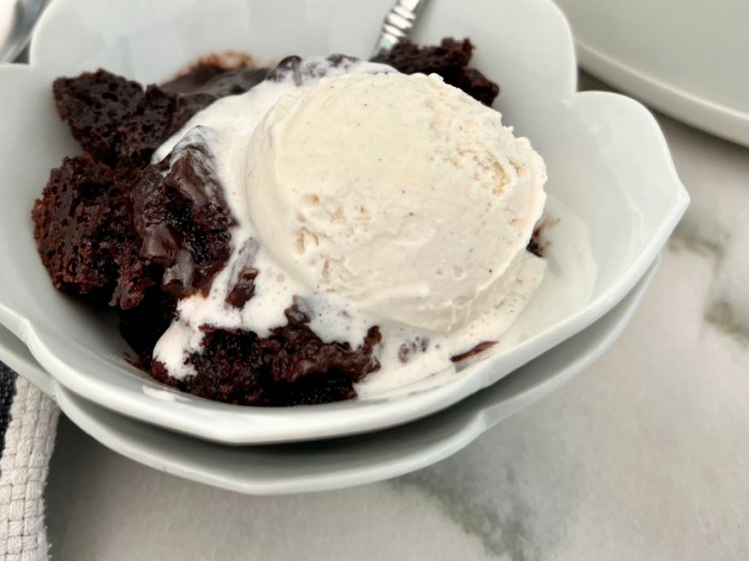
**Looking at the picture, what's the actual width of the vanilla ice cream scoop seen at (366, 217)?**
5.8 centimeters

